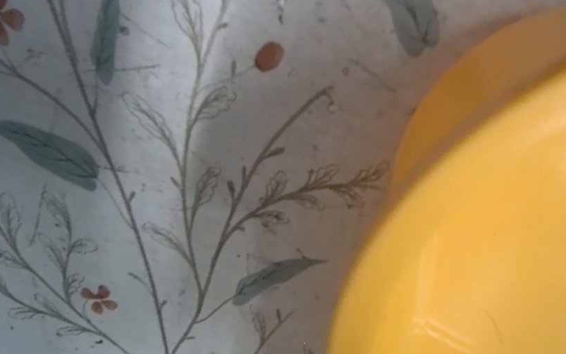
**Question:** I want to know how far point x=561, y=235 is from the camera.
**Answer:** 10.1 cm

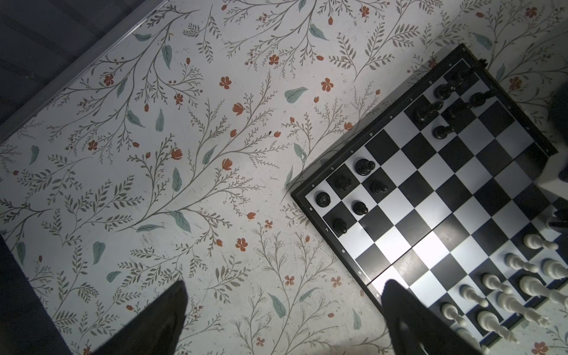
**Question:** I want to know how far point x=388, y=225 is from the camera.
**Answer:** 24.7 cm

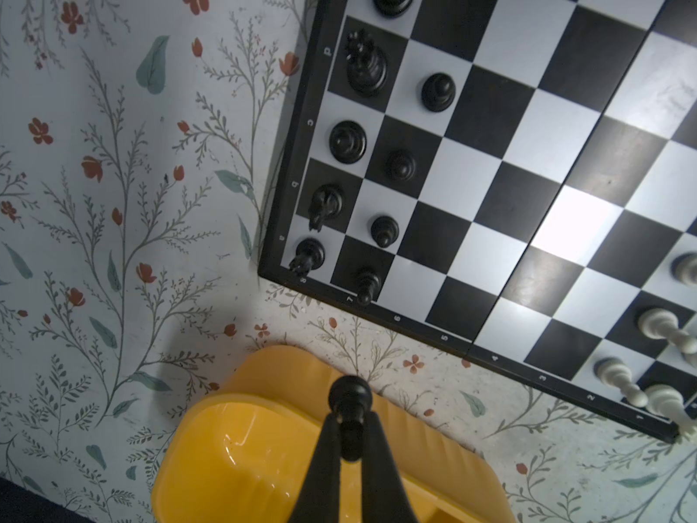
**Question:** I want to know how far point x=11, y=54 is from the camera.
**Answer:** 18.6 cm

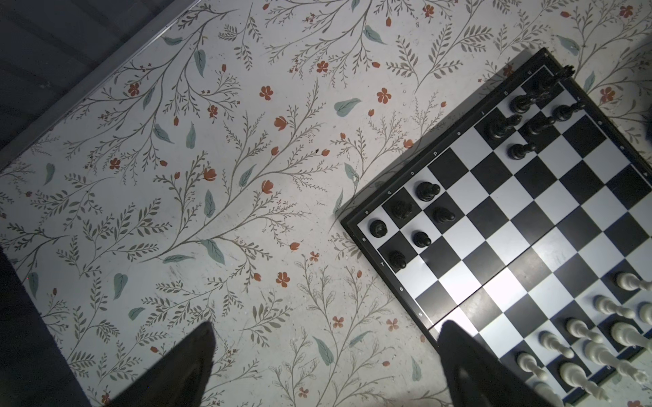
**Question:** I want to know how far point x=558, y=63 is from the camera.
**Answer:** 24.2 cm

